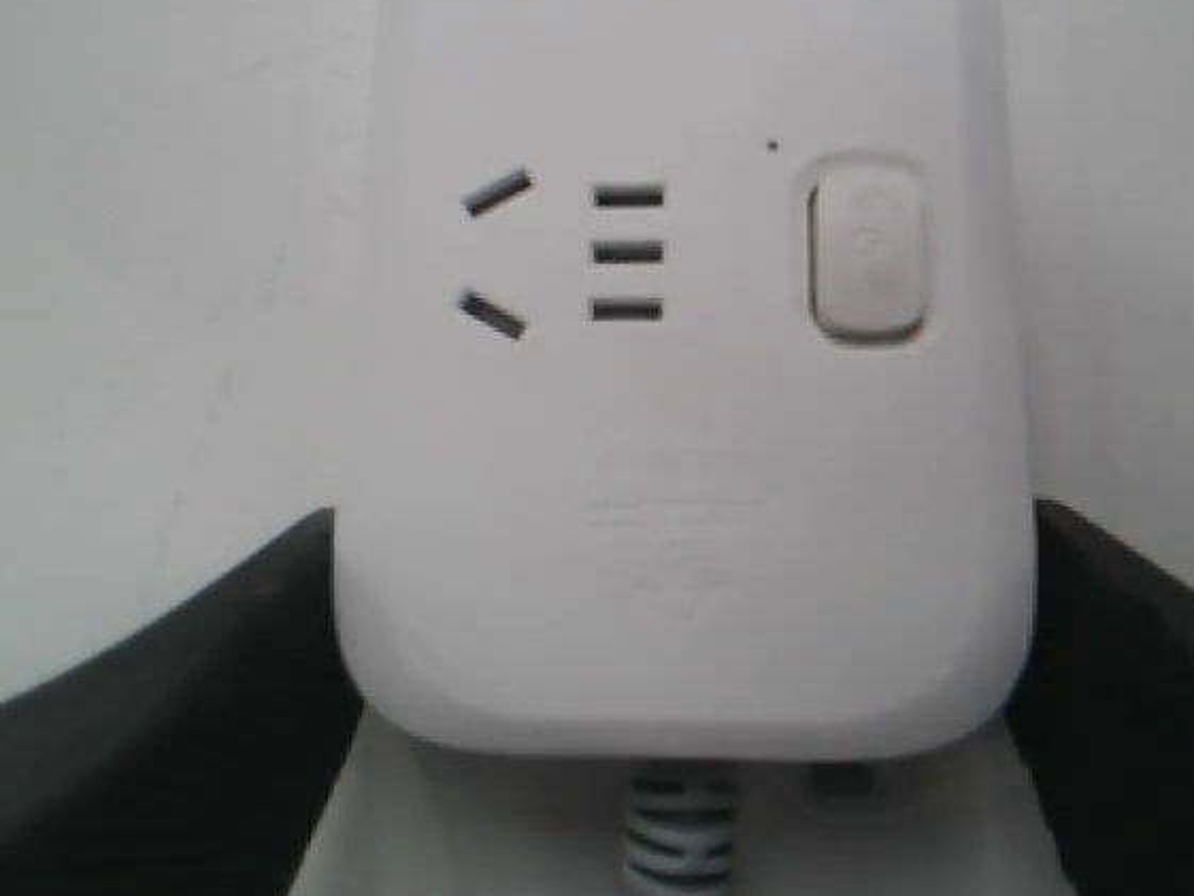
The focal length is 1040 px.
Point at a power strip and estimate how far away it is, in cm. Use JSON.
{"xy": [688, 499], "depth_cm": 10.5}
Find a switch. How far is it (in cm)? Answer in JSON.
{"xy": [867, 243], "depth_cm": 11.0}
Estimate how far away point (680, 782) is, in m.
0.108
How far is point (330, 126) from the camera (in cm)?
14.8
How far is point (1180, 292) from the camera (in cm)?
13.6
